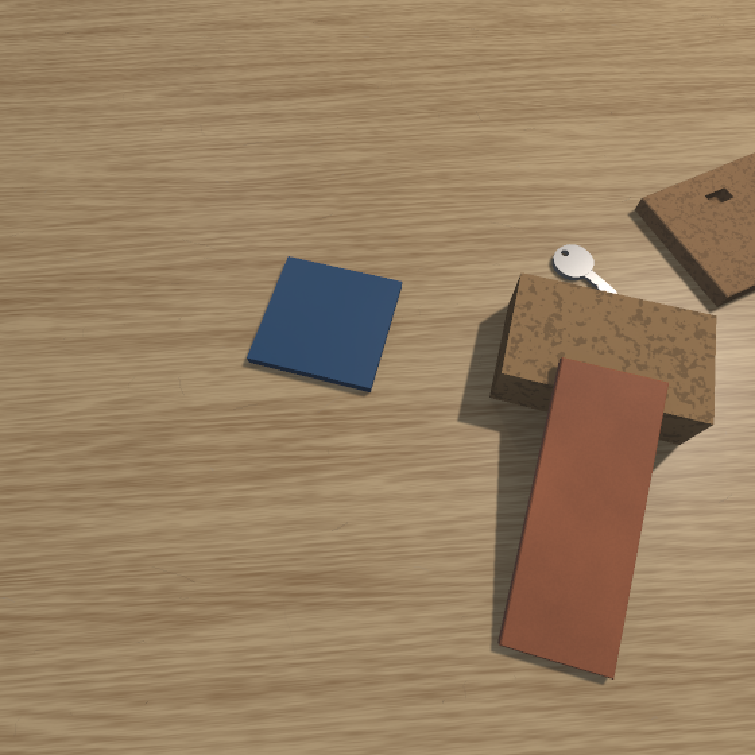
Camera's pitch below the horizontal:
66 deg
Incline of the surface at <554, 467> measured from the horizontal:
15 deg
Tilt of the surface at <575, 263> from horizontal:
1 deg
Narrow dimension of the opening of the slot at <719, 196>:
0.7 centimetres
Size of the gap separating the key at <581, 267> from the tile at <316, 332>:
7.8 centimetres
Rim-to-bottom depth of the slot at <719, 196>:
0.5 centimetres
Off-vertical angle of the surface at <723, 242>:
90 deg
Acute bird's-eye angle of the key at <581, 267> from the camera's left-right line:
32 deg
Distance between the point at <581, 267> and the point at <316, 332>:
13.6 centimetres
